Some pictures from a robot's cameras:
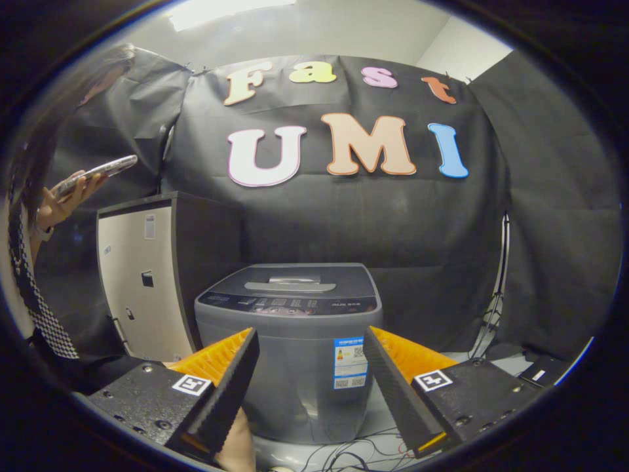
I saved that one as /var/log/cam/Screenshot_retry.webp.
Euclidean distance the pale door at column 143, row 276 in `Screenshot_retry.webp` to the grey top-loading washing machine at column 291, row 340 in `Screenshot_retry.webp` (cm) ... 35.7
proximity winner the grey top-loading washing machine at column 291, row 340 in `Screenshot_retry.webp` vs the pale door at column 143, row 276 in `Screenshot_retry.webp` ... grey top-loading washing machine
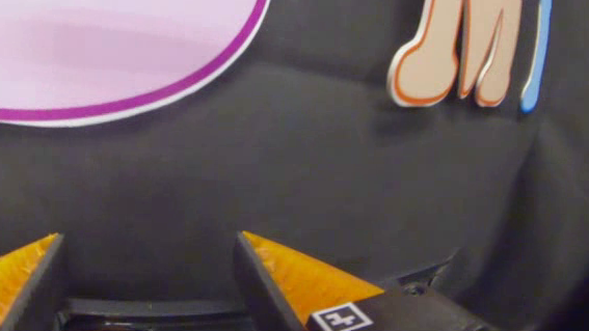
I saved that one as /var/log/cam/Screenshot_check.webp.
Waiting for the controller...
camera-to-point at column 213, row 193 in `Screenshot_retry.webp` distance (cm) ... 66.8
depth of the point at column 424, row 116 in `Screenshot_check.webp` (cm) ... 25.3
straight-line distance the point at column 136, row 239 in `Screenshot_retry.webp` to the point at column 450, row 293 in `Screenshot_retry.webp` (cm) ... 96.7
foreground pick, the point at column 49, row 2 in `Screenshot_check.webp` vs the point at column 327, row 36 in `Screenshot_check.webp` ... point at column 49, row 2 in `Screenshot_check.webp`
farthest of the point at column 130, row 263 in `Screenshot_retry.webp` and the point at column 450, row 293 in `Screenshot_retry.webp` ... point at column 450, row 293 in `Screenshot_retry.webp`
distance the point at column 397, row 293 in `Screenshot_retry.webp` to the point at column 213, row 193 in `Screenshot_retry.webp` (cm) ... 73.2
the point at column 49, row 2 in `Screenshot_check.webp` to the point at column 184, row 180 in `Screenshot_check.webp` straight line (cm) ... 11.1
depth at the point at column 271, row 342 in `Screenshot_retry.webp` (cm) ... 27.7
